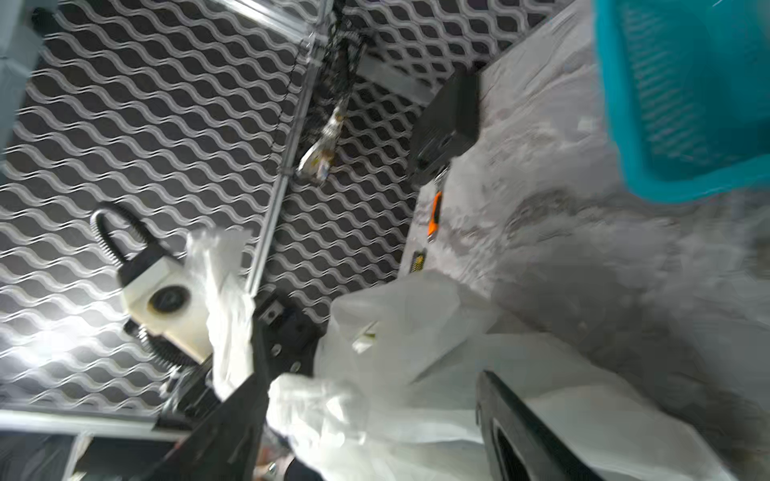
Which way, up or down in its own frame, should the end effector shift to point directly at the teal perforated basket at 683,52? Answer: For pointing at the teal perforated basket at 683,52, the required vertical shift in gripper coordinates is up.
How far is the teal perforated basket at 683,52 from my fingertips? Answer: About 41.0 cm from the teal perforated basket at 683,52.
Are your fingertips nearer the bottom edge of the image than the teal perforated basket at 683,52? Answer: Yes.
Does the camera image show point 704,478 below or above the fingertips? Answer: In the camera image, point 704,478 is below the fingertips.
